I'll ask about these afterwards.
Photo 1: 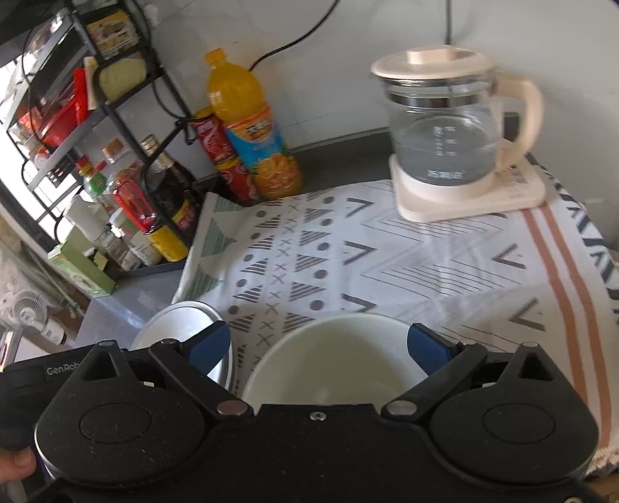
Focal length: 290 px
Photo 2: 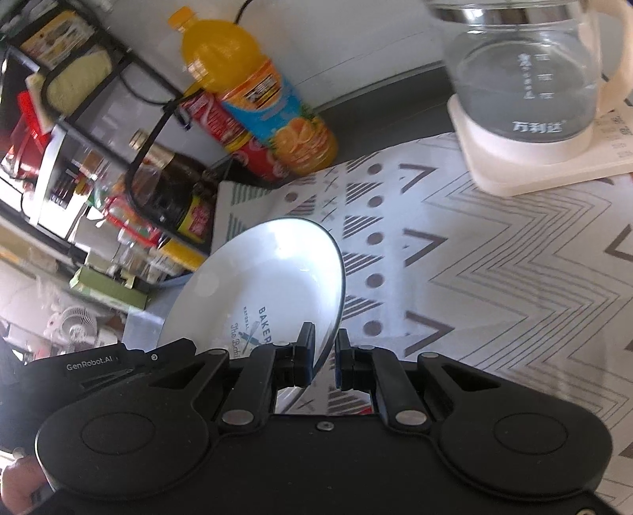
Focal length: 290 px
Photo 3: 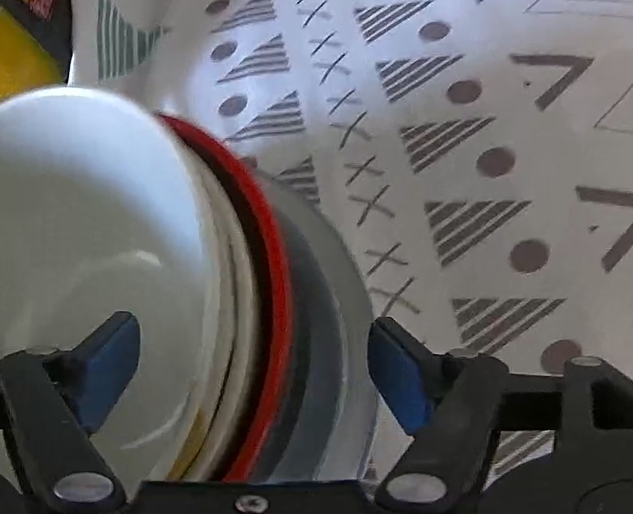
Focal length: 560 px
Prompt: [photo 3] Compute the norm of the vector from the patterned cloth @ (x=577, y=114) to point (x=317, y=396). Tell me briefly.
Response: Just about 0.179 m.

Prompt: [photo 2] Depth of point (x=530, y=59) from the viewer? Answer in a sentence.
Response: I'd say 0.121 m.

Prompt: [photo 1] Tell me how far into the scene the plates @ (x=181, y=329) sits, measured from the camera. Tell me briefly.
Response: 0.370 m, roughly.

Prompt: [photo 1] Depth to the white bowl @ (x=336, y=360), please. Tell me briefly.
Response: Around 0.226 m.

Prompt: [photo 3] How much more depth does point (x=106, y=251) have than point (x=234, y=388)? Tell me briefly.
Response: 0.054 m farther.

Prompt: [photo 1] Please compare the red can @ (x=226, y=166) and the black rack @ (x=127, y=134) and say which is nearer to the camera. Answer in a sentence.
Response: The black rack is the nearer one.

